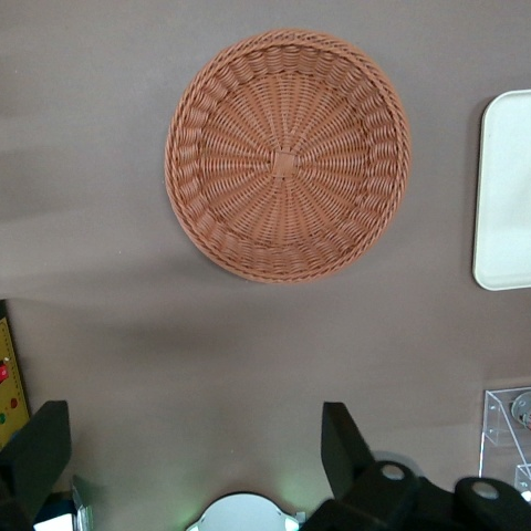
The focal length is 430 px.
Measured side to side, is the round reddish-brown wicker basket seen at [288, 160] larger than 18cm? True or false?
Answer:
true
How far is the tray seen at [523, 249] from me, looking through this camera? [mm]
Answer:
It's roughly 600mm from the lens.
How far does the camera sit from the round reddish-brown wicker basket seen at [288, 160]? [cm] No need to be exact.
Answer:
It's about 55cm away.
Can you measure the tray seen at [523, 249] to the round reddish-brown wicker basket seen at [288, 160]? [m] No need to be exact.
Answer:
Looks like 0.36m.
